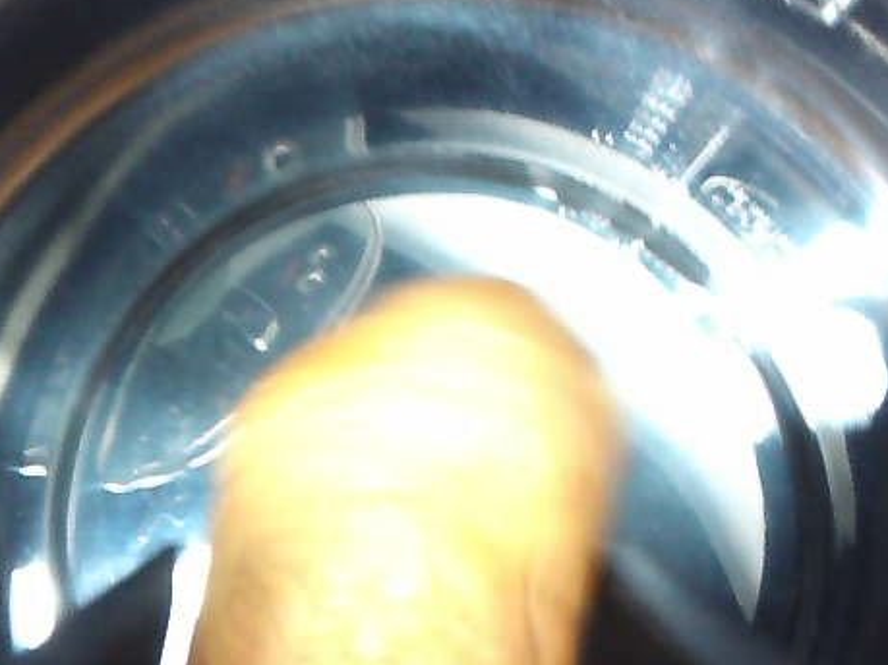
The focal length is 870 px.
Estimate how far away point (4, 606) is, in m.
0.154
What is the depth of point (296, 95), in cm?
15.5
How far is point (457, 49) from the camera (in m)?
0.150
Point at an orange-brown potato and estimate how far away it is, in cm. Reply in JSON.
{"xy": [418, 468], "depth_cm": 9.5}
